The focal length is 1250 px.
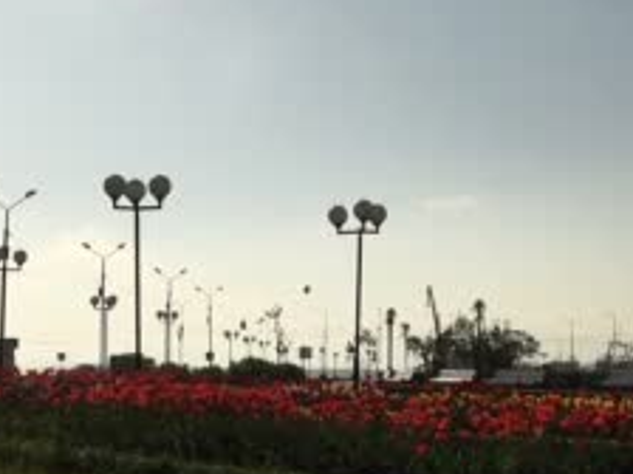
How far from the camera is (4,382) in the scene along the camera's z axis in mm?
17484

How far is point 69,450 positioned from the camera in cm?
1239

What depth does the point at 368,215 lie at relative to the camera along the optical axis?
96.9ft

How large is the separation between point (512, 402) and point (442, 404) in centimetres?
92

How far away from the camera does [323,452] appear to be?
1094 cm

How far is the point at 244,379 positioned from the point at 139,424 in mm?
12745

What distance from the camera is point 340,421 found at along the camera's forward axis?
11499mm

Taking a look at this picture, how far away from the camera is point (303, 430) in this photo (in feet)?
37.3

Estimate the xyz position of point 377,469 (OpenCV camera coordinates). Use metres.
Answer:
(0.51, 1.97, 10.49)

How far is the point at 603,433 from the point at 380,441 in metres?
1.85

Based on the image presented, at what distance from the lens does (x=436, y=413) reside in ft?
38.1

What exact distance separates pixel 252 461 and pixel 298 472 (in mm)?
931

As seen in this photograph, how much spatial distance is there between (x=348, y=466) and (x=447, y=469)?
44.9 inches

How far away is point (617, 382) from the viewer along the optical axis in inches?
1658

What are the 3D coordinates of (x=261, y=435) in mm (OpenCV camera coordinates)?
(-520, 1879, 11706)

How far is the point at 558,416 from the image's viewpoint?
11.1 m

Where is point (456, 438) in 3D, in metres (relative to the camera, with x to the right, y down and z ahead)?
(1.17, 1.70, 10.47)

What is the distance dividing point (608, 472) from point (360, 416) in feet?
10.5
